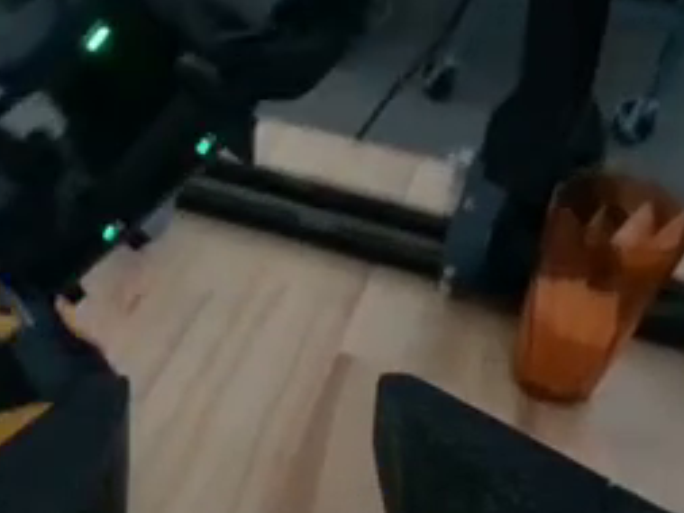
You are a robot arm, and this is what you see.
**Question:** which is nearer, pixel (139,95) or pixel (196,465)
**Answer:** Pixel (139,95).

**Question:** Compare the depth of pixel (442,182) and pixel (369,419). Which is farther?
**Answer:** Pixel (442,182).

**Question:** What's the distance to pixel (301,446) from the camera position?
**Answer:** 604mm.

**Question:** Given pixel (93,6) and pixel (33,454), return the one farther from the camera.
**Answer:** Pixel (93,6).

